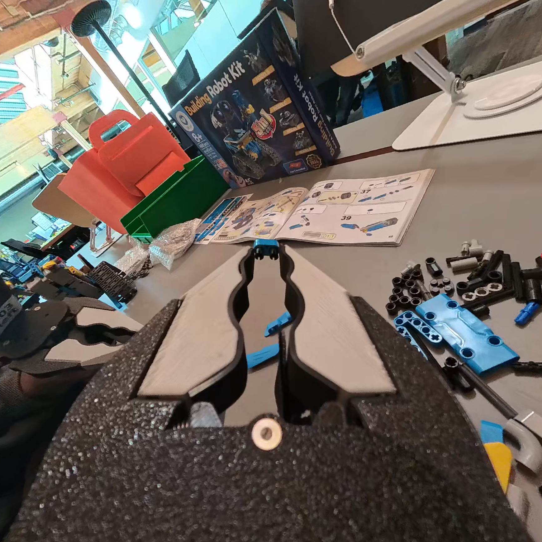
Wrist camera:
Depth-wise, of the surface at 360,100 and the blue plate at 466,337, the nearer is the blue plate at 466,337.
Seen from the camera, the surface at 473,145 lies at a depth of 11.5 inches.
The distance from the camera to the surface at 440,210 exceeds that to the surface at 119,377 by 7.2 inches.
